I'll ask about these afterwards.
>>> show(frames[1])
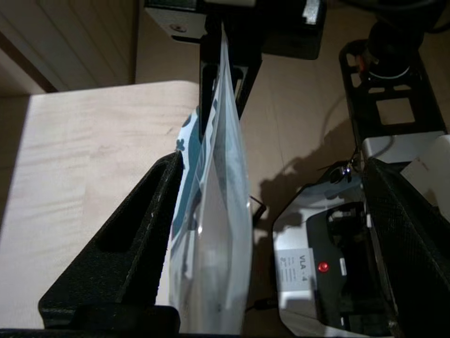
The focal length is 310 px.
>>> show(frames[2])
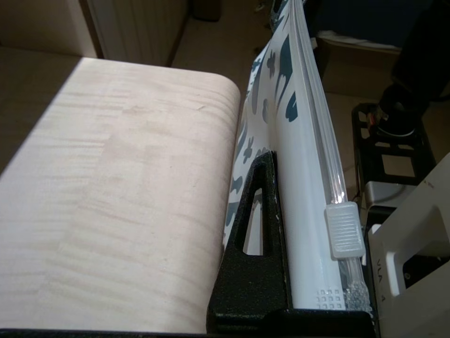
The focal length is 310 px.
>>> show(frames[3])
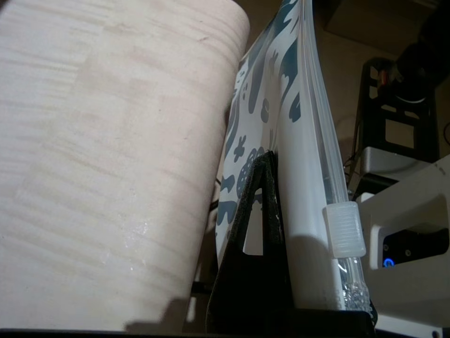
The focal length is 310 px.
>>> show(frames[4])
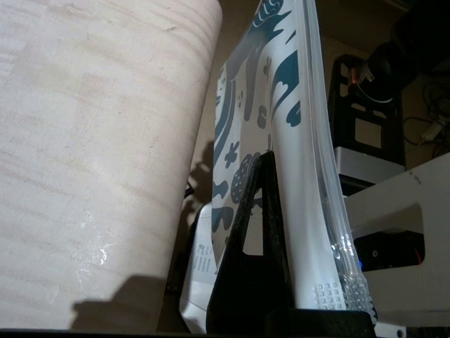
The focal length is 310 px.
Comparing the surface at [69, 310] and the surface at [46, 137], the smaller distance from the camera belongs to the surface at [69, 310].
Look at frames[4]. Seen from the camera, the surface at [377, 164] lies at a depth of 0.509 m.
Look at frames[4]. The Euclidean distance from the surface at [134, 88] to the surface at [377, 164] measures 0.434 m.
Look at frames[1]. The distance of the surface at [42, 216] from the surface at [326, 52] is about 1.344 m.
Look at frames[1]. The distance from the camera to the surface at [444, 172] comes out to 0.272 m.
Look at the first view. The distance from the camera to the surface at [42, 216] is 0.322 m.
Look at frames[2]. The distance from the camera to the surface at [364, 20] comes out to 1.192 m.
